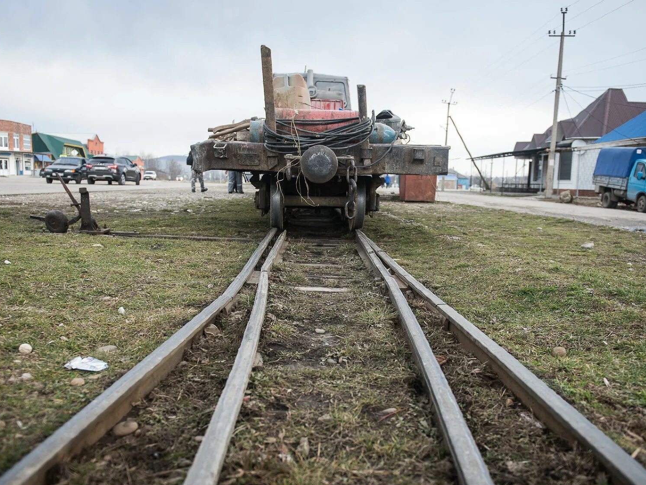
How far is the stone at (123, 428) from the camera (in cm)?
209.2
